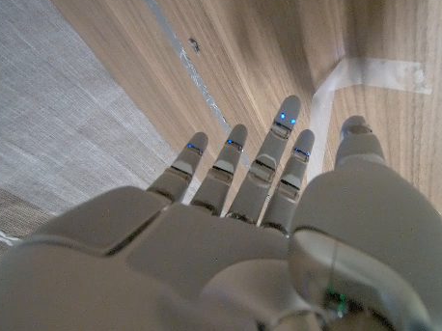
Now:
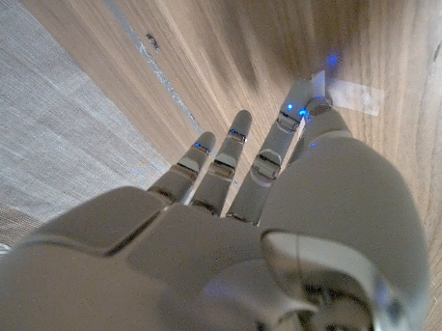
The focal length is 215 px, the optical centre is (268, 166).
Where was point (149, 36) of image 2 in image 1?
[191, 40]
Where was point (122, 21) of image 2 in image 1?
[166, 29]
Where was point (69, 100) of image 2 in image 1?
[105, 112]
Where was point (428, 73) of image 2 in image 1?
out of view
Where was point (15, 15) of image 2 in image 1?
[65, 36]
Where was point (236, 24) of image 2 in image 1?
[284, 16]
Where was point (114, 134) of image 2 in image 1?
[143, 144]
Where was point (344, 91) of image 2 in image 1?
[394, 71]
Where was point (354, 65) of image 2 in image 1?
[408, 41]
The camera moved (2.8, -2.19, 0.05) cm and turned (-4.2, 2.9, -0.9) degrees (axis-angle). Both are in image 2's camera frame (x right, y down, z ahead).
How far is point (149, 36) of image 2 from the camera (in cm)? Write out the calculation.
Match in image 1: (191, 40)
Lens distortion: small, but non-square pixels can throw off triangulation
Estimated depth ≈ 21.3 cm
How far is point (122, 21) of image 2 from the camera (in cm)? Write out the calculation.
Match in image 1: (166, 29)
Lens distortion: small, but non-square pixels can throw off triangulation
Estimated depth ≈ 22.1 cm
